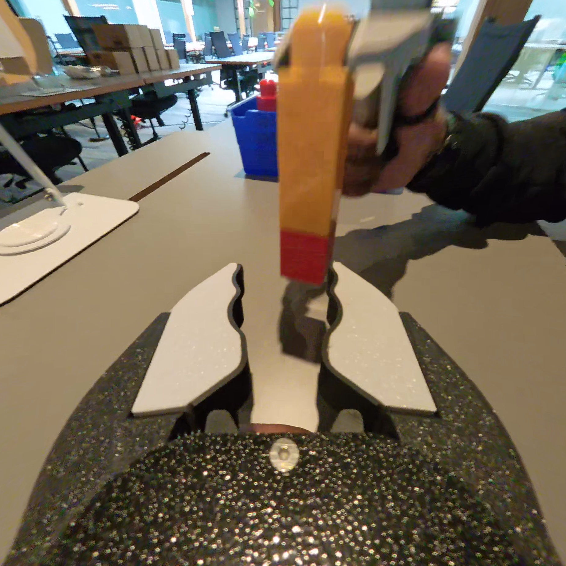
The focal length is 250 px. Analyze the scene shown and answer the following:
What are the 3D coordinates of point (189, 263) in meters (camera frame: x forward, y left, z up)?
(0.288, 0.108, 0.022)

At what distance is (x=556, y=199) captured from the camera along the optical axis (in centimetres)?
28.2

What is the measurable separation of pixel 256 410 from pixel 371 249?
224 millimetres

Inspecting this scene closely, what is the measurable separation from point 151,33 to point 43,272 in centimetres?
287.1

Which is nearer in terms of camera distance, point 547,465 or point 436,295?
point 547,465

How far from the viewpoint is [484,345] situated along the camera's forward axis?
20.6cm

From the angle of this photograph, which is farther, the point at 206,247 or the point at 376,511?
the point at 206,247

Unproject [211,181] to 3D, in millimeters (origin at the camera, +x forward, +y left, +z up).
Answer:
(452, 129, 182)

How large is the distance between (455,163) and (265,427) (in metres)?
0.29

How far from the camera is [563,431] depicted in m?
0.16

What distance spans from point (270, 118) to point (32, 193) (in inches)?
104.05

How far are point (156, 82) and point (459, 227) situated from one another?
2.55m

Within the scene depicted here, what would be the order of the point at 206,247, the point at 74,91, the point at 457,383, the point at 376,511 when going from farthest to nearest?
the point at 74,91 → the point at 206,247 → the point at 457,383 → the point at 376,511

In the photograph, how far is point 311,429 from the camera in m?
0.16

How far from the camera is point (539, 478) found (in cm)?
14.2

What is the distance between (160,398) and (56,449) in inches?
0.84

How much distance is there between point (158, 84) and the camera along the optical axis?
2011 mm

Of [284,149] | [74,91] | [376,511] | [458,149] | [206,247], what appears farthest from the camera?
[74,91]

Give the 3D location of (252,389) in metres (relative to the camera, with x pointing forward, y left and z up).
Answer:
(0.182, 0.022, -0.080)

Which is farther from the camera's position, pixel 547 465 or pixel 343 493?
pixel 547 465

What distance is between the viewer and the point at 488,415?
6.0 centimetres

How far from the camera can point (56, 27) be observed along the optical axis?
4.78m

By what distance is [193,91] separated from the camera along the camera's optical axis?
8.797 feet
